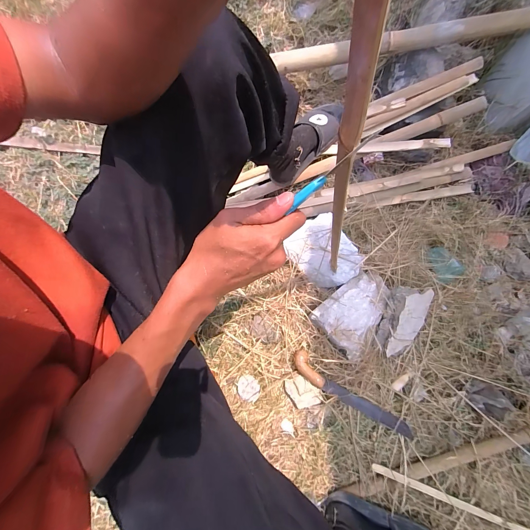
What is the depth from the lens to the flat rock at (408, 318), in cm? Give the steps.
Edge pixels: (412, 288), (388, 357)
Physical span across the view ≈ 17.5 cm
Span in the image = √((412 − 388)² + (357 − 288)²) = 73 px
Focal length ≈ 270 px
Depth = focal length × physical span ÷ span in the image = 270 × 17.5 ÷ 73 = 64.7 cm
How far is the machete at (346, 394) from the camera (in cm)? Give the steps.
Edge pixels: (294, 356), (411, 439)
Physical span across the view ≈ 34.5 cm
Span in the image = √((411 − 294)² + (439 − 356)²) = 143 px
Depth = focal length × physical span ÷ span in the image = 270 × 34.5 ÷ 143 = 65.1 cm
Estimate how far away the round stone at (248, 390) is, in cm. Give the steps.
Edge pixels: (248, 374), (249, 402)
Physical span across the view ≈ 6.9 cm
Span in the image = √((249 − 248)² + (402 − 374)²) = 28 px
Depth = focal length × physical span ÷ span in the image = 270 × 6.9 ÷ 28 = 66.5 cm
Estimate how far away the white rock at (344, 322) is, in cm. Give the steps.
Edge pixels: (329, 339), (385, 287)
Physical span across the view ≈ 18.2 cm
Span in the image = √((385 − 329)² + (339 − 287)²) = 76 px
Depth = focal length × physical span ÷ span in the image = 270 × 18.2 ÷ 76 = 64.7 cm
